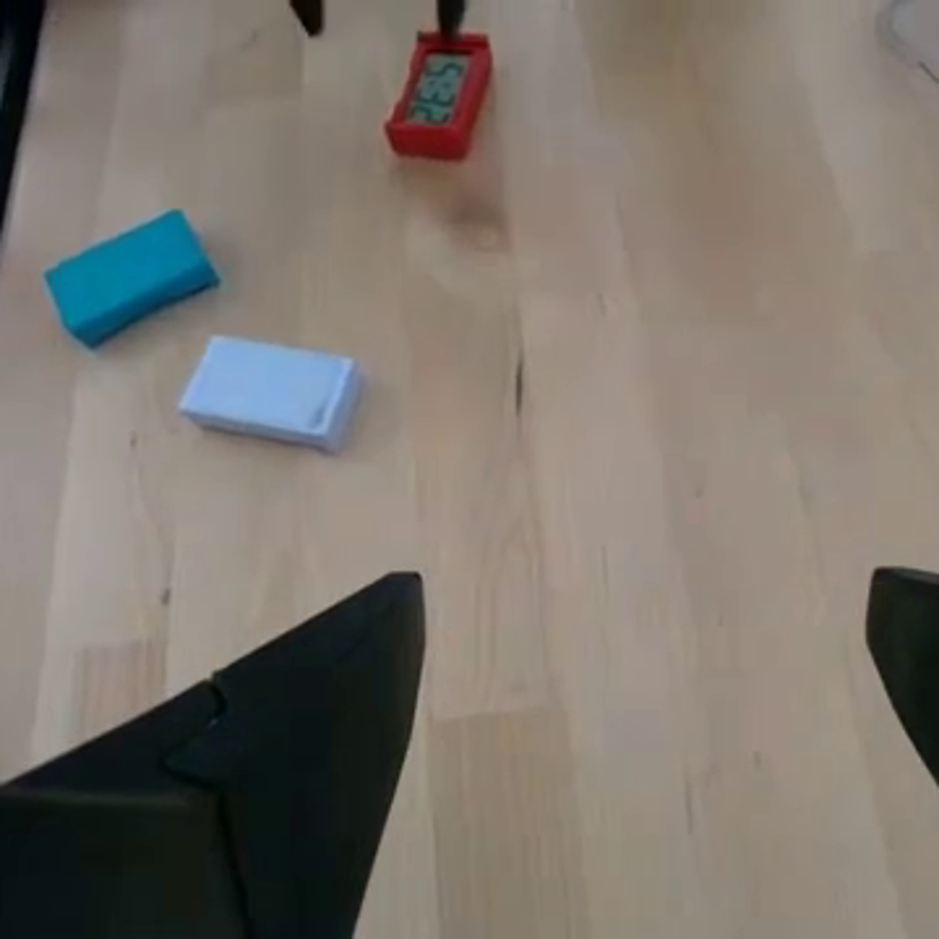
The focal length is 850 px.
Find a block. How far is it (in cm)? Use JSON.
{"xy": [144, 269], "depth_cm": 35.1}
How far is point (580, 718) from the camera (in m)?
0.28
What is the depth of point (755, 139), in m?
0.38
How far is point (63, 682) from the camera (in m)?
0.30
